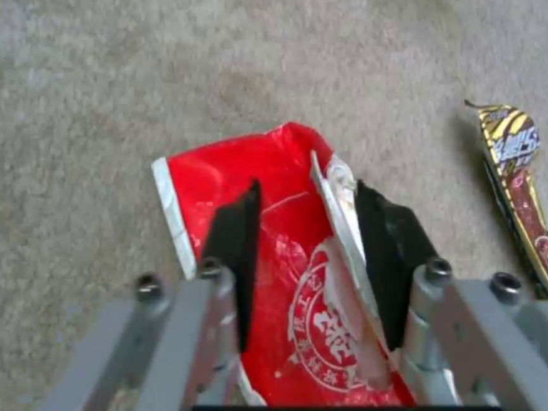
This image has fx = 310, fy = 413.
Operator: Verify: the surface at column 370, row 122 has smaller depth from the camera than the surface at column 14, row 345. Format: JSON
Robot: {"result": false}
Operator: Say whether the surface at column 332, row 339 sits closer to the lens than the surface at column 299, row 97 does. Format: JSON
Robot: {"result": true}
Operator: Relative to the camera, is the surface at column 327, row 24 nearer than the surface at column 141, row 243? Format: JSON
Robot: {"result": false}
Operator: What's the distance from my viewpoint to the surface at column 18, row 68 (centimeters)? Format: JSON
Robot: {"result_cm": 13.0}
